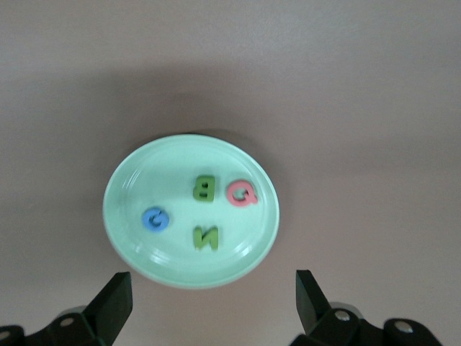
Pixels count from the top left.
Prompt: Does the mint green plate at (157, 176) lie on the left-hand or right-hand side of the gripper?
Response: Left

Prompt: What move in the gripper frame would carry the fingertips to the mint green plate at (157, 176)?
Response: Left by 7.3 cm, then up by 3.9 cm, then forward by 16.2 cm

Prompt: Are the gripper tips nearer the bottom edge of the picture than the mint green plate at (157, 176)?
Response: Yes

